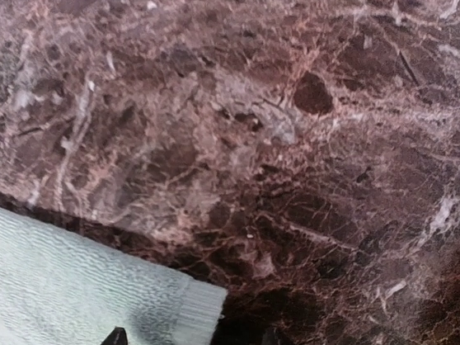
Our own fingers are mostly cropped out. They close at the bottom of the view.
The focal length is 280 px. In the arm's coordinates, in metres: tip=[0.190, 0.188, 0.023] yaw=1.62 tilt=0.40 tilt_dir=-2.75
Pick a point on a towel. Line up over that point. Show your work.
Towel: pixel (33, 293)
Going straight down, the gripper lands at: (199, 330)
Offset right in the picture ~ -0.078 m
Offset up in the picture ~ 0.007 m
Picture right, in the arm's axes = (cos(yaw), sin(yaw)) = (cos(1.62), sin(1.62)) = (-0.049, 0.999)
Picture up, in the arm's axes = (-sin(yaw), cos(yaw)) = (-0.999, -0.049)
Move = offset right * picture right + offset up * picture up = -0.078 * (-0.049, 0.999) + 0.007 * (-0.999, -0.049) = (-0.003, -0.078) m
Target = tip + move = (0.190, 0.188) + (-0.003, -0.078) = (0.187, 0.110) m
Length of the move = sqrt((-0.003)**2 + (-0.078)**2) = 0.078 m
Lined up before moving (within 0.02 m)? 0.078 >= 0.02, so no
